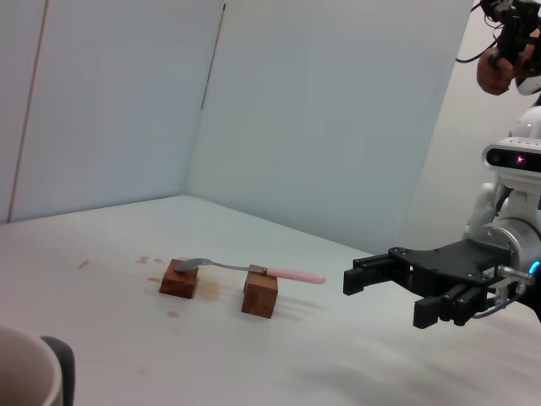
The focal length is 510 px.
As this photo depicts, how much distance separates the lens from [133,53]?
69.3 cm

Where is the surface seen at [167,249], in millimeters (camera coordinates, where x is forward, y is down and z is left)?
(614, 54, 116)

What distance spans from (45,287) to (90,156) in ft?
0.89

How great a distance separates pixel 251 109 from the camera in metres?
0.92

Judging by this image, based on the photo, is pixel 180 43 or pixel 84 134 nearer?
pixel 84 134

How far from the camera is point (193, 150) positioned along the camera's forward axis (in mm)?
950

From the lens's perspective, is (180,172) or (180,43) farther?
(180,172)

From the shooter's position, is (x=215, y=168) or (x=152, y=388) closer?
(x=152, y=388)

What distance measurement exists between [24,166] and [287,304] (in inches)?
12.72

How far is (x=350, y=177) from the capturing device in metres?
0.88

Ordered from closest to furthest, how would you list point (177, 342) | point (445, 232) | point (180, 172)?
point (177, 342) < point (180, 172) < point (445, 232)

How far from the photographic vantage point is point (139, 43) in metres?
0.70

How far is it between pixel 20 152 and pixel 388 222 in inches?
22.58

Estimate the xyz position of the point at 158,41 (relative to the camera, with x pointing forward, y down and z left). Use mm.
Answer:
(742, -234, 152)

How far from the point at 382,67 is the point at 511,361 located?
505 mm

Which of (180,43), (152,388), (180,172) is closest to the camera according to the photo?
(152,388)

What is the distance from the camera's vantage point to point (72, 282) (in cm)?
46.1

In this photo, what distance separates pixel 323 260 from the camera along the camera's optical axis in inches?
29.15

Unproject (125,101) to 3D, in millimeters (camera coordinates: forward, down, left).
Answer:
(708, -141, 190)

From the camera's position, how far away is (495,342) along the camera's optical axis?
58.2 centimetres

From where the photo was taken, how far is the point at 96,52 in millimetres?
625

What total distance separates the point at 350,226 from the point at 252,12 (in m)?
0.41

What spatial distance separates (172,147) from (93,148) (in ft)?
0.69
